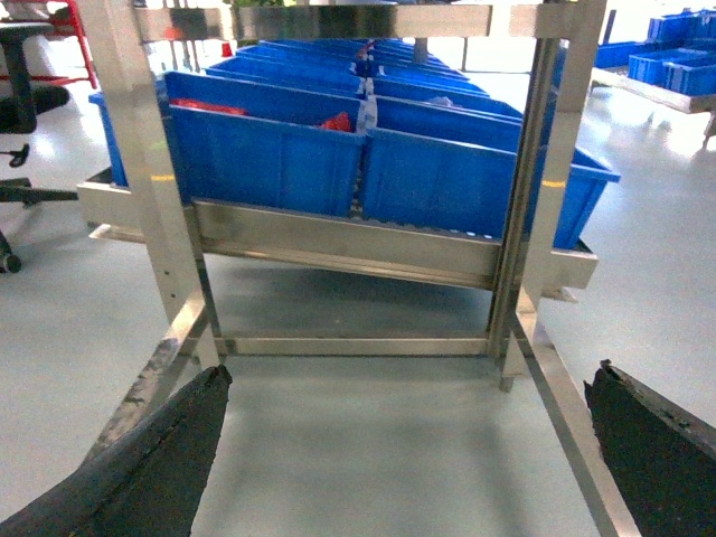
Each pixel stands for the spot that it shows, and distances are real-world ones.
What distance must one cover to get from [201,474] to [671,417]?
0.294ft

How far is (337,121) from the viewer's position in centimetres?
104.2

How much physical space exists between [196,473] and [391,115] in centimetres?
110.6

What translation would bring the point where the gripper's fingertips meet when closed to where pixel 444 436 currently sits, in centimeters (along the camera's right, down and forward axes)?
(13.2, 26.3, 70.0)

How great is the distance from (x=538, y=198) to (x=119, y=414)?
65.7 centimetres

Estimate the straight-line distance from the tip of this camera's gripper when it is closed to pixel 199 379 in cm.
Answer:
4.5

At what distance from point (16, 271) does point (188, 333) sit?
92.7cm

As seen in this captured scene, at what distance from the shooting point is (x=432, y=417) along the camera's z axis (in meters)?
0.84

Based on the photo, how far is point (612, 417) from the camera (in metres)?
0.09

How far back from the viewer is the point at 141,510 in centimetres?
7.3

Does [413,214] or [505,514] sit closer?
[505,514]

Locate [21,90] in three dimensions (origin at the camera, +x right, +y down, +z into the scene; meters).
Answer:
(-0.971, -0.530, 1.259)

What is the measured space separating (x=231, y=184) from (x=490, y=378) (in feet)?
2.12

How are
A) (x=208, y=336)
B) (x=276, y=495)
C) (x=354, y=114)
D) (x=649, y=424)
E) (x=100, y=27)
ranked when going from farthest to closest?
(x=354, y=114) → (x=208, y=336) → (x=276, y=495) → (x=100, y=27) → (x=649, y=424)

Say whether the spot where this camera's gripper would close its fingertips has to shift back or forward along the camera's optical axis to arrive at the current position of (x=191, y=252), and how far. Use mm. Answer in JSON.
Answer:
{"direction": "forward", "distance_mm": 626}

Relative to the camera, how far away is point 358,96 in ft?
3.88

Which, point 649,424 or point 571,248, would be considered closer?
point 649,424

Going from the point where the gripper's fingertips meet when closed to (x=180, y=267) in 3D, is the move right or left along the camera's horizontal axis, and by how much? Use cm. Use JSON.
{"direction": "left", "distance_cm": 31.6}

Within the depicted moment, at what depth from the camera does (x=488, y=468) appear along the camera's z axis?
0.75 m

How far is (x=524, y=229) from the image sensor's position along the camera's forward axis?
73.1 cm

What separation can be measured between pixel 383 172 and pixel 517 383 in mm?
505

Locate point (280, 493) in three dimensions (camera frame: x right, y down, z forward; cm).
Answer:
(-13.5, 34.1, 70.2)

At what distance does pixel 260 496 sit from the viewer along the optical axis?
697 mm

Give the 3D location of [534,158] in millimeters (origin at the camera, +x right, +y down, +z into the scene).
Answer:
(260, -185, 691)

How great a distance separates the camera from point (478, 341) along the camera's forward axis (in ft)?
3.04

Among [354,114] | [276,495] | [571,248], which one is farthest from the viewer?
[354,114]
